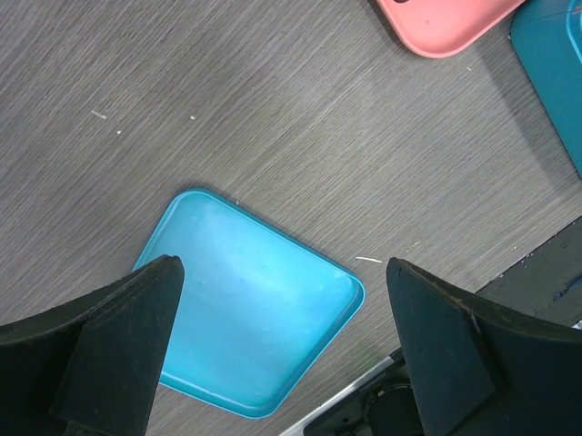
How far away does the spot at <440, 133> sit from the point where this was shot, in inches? Approximately 11.0 in
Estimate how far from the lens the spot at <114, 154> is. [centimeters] Approximately 26.6 cm
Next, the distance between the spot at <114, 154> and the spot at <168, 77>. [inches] Approximately 2.8 in
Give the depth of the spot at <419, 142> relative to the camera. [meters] Approximately 0.281 m
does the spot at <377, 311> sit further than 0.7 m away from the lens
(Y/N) N
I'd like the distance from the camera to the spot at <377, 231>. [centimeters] Approximately 30.5 cm
